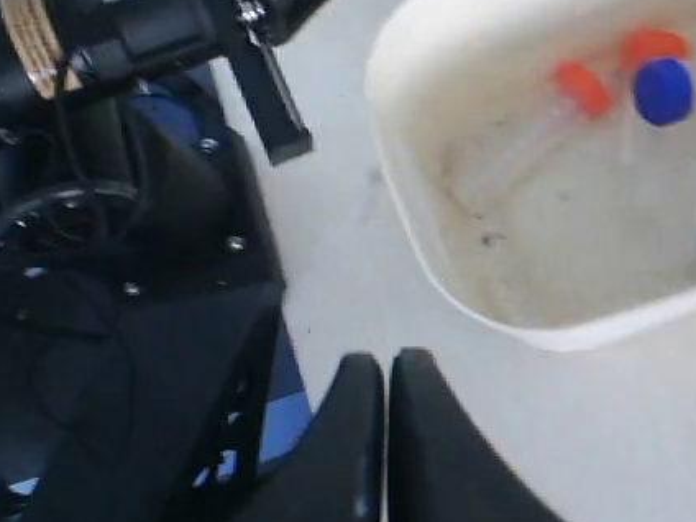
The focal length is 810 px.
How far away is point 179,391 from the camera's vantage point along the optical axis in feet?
1.585

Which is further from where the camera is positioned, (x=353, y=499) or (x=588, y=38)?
(x=588, y=38)

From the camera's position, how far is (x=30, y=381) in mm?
532

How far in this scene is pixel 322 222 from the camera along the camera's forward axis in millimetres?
512

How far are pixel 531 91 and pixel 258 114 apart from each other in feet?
0.697

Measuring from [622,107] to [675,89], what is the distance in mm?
33

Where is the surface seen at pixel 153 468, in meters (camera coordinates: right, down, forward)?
(-0.109, 0.116, 0.475)

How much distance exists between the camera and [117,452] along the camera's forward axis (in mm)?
484

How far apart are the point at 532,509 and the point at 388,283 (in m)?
0.410

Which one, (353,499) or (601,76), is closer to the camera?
(353,499)

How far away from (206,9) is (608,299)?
0.265 m

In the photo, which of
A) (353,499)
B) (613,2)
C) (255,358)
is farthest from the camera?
(255,358)

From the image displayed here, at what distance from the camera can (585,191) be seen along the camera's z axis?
0.459m

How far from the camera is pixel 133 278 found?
0.508 meters

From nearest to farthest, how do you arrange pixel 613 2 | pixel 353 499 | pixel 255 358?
pixel 353 499, pixel 613 2, pixel 255 358

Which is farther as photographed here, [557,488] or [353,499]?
[557,488]

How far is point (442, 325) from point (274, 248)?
0.117 metres

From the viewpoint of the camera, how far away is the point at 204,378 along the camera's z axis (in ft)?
1.579

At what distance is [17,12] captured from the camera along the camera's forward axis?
0.320m

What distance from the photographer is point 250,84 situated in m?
0.331

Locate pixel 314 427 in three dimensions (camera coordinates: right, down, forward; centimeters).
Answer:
(-0.4, 1.9, 9.5)

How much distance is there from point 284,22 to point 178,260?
21.5 centimetres

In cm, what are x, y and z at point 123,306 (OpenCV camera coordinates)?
(-13.6, 2.7, 50.6)
